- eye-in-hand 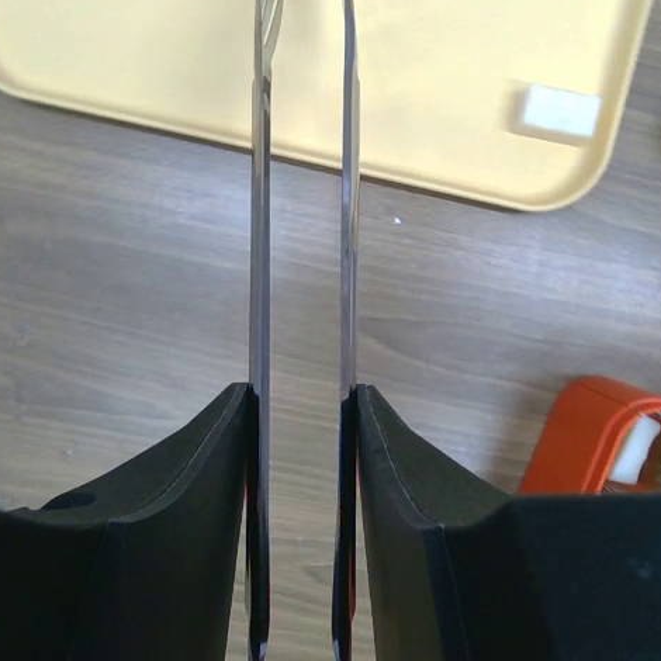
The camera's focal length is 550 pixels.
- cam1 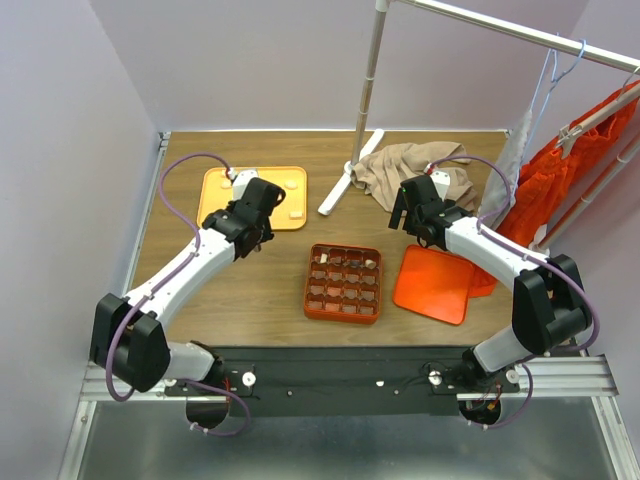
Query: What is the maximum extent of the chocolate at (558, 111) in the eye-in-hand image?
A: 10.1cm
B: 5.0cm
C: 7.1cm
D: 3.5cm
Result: D
